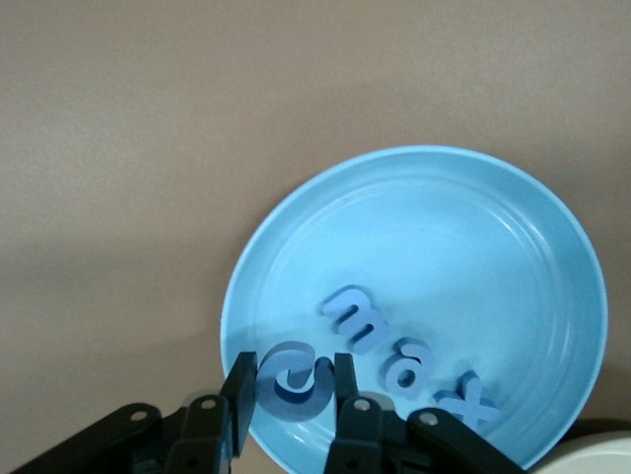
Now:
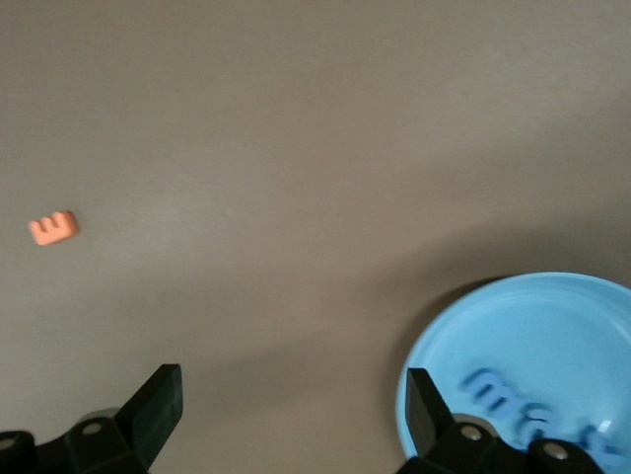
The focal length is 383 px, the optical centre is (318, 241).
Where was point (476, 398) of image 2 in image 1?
[337, 324]
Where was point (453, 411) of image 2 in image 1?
[305, 340]
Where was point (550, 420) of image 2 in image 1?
[425, 360]
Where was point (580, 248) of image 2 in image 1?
[494, 136]
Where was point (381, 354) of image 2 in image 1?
[217, 252]
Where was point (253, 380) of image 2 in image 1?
[30, 274]
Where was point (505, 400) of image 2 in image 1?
[372, 329]
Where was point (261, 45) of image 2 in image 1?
out of view
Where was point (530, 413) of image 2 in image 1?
[403, 349]
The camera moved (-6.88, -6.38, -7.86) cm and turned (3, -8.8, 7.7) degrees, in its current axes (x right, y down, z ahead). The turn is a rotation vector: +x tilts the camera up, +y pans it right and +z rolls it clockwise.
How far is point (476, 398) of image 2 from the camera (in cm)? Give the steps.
Match in image 1: (337, 324)
Lens distortion: small
Corrected for the turn = (337, 324) rotated by (-3, 8.8, -7.7) degrees = (410, 340)
Disparity in x = 410 - 476 = -66 px
Pixels from centre = 410 - 318 = 92 px
Depth = (focal length * move right - pixels from centre * move ahead) / disparity = (383 * (-6.88) - 92 * (-7.86)) / (-66) = (-2635.04 - (-723.12)) / (-66) = -1911.92 / (-66) = 29.0 cm
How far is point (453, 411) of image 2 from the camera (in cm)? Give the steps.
Match in image 1: (305, 340)
Lens distortion: small
Corrected for the turn = (305, 340) rotated by (-3, 8.8, -7.7) degrees = (379, 360)
Disparity in x = 379 - 453 = -74 px
Pixels from centre = 379 - 318 = 61 px
Depth = (focal length * move right - pixels from centre * move ahead) / disparity = (383 * (-6.88) - 61 * (-7.86)) / (-74) = (-2635.04 - (-479.46)) / (-74) = -2155.58 / (-74) = 29.1 cm
